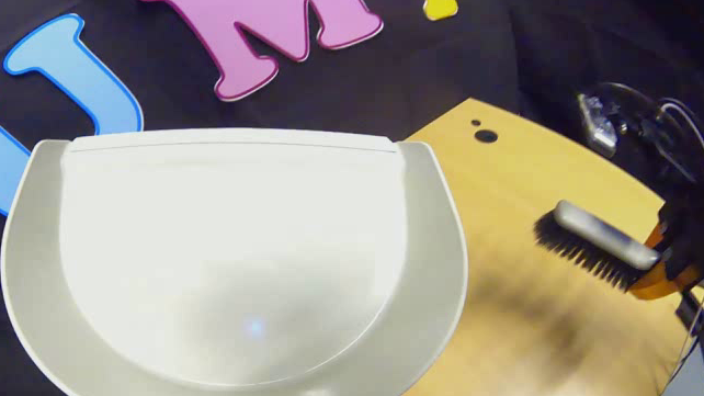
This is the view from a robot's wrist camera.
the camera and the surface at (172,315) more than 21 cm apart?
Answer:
No.
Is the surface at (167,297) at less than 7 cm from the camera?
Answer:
No.
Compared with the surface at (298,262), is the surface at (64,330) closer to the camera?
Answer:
Yes.
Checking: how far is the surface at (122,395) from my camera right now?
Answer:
Approx. 8.4 cm.
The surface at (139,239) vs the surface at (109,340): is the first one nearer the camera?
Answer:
No.
